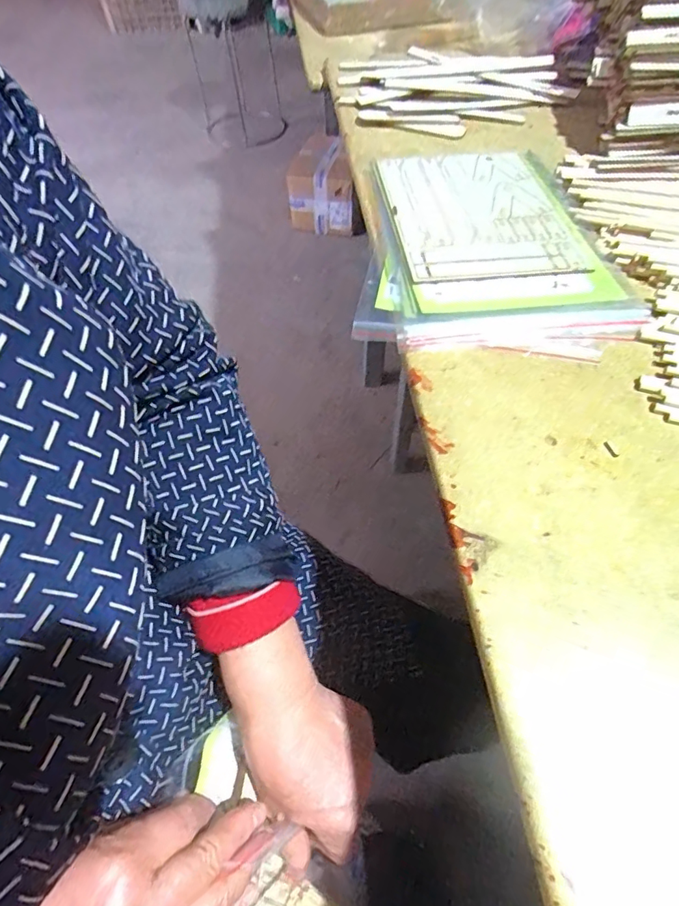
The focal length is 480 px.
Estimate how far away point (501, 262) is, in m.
0.369
